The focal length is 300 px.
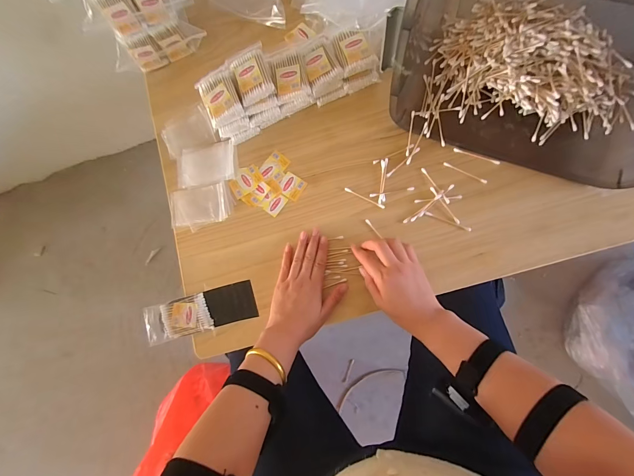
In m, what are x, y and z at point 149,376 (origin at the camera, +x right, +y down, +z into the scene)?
(-0.579, 0.477, 1.048)

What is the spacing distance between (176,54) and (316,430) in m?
0.725

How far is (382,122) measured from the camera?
1.689 ft

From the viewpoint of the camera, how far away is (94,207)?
3.577 feet

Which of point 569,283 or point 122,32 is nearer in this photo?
point 122,32

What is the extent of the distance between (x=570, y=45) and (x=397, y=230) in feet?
1.113

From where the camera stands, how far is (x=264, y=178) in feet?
1.743

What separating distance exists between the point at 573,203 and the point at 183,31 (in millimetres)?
706

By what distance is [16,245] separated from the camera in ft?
3.452

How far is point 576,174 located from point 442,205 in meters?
0.200

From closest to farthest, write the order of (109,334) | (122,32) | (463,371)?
(463,371), (122,32), (109,334)

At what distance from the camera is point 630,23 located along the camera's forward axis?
1.403ft

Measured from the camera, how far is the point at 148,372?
41.37 inches

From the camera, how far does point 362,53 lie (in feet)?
1.546

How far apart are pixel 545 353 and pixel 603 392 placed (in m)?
0.137

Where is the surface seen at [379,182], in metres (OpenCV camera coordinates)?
(0.102, -0.091, 0.496)

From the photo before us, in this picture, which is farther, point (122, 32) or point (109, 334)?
point (109, 334)

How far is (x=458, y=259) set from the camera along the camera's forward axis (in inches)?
18.35

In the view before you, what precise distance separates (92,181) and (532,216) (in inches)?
51.62

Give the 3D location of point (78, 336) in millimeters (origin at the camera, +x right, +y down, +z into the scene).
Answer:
(-803, 331, 1018)

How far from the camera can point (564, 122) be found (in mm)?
458

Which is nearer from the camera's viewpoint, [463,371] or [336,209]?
[463,371]

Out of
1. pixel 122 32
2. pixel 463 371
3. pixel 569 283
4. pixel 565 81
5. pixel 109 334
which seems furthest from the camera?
pixel 109 334
